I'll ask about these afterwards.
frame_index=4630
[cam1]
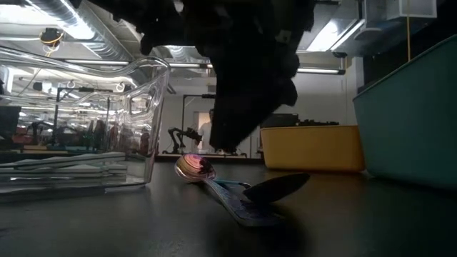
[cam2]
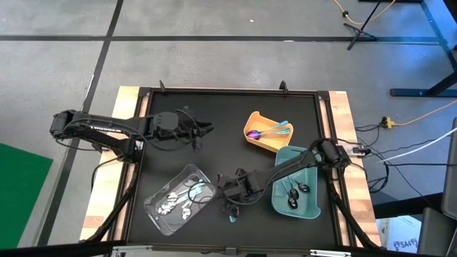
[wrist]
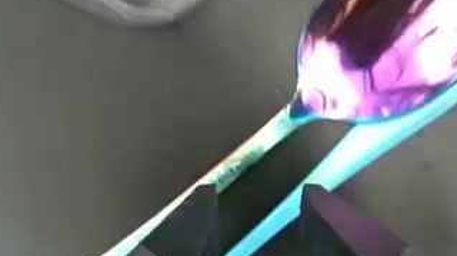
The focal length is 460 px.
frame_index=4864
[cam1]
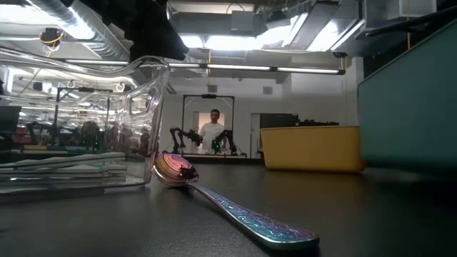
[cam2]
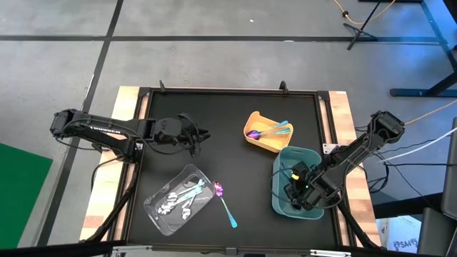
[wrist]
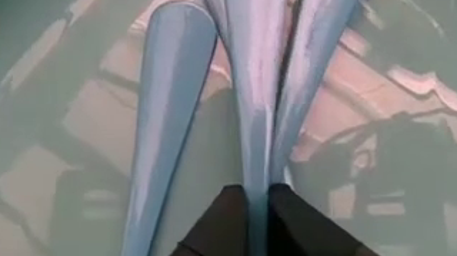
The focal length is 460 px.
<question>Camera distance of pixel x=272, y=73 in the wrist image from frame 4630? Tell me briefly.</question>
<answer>15.5 cm, roughly.</answer>
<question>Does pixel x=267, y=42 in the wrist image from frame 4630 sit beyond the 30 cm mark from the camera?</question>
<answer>No</answer>
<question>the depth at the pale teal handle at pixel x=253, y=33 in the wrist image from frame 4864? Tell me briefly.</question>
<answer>Somewhere near 12.4 cm.</answer>
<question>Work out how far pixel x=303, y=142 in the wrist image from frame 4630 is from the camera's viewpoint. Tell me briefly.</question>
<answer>About 14.5 cm.</answer>
